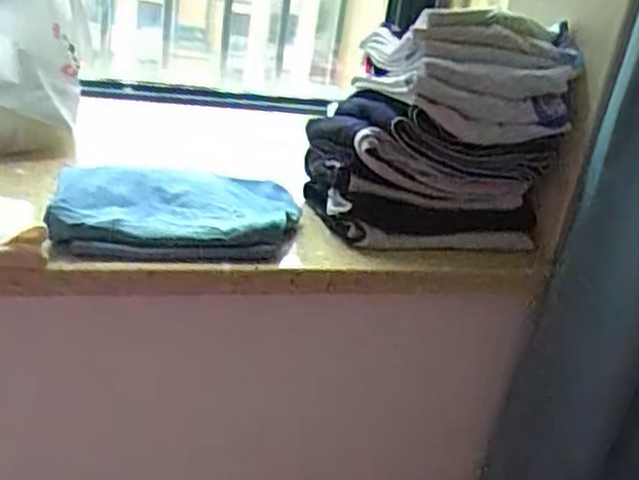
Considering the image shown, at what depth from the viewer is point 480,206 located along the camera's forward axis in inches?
39.11

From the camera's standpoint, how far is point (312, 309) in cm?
90.0

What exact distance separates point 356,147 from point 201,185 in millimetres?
204

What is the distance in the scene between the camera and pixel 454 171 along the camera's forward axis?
96.6 centimetres

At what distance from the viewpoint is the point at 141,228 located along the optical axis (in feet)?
2.796

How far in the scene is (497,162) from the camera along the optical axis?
37.89 inches

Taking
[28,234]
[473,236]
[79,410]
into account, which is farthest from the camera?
[473,236]

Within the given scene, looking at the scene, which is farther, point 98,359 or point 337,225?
point 337,225

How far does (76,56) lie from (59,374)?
2.016 feet

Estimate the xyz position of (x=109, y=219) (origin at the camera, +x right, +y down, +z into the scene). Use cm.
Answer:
(-23.6, -2.3, 83.7)

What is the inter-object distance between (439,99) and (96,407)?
1.798 ft

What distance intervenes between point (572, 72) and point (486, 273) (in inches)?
11.27

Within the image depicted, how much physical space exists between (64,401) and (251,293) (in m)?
0.245

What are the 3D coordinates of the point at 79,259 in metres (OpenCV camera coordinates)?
(-0.262, 0.022, 0.814)

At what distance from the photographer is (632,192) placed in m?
0.928

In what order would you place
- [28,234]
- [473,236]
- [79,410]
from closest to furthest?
[28,234] < [79,410] < [473,236]

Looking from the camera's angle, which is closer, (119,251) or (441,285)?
(119,251)

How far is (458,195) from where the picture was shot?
98.4 centimetres

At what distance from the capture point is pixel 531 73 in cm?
91.2

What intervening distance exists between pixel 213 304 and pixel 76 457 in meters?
0.264

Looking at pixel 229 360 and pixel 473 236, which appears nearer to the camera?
pixel 229 360

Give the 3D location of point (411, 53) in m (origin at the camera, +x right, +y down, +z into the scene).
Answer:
(0.107, -0.216, 0.859)

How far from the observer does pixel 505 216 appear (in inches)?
39.41
